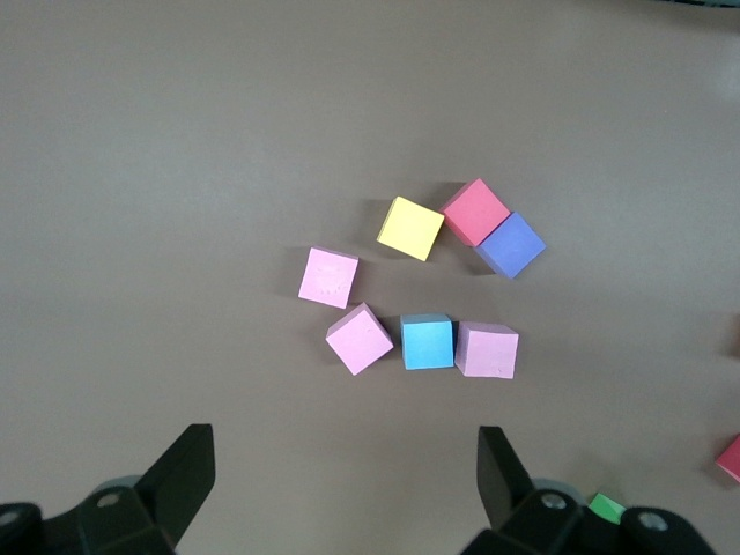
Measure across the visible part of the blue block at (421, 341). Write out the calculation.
Physical size: about 6.3 cm
Opposite edges: (403, 343), (452, 339)
Apparent size = sqrt((452 - 403)^2 + (343 - 339)^2) = 49 px
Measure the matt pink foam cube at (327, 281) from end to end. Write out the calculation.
Physical size: about 6.4 cm
Opposite edges: (322, 302), (335, 252)
Apparent size = sqrt((335 - 322)^2 + (302 - 252)^2) = 52 px
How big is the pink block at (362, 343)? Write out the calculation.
Physical size: about 6.7 cm
Opposite edges: (343, 318), (375, 361)
Apparent size = sqrt((375 - 343)^2 + (361 - 318)^2) = 54 px
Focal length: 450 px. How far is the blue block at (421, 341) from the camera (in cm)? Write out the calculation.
Depth = focal length * physical size / apparent size = 450 * 6.3 / 49 = 57.9 cm
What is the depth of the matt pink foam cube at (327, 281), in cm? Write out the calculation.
Depth = focal length * physical size / apparent size = 450 * 6.4 / 52 = 55.4 cm
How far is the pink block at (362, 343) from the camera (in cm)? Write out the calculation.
Depth = focal length * physical size / apparent size = 450 * 6.7 / 54 = 55.8 cm
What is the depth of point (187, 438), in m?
0.137
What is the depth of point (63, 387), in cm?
61.4
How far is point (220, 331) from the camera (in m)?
0.613
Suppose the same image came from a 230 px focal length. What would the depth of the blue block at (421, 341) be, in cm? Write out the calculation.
Depth = focal length * physical size / apparent size = 230 * 6.3 / 49 = 29.6 cm
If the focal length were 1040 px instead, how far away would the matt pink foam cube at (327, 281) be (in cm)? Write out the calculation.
Depth = focal length * physical size / apparent size = 1040 * 6.4 / 52 = 128.0 cm
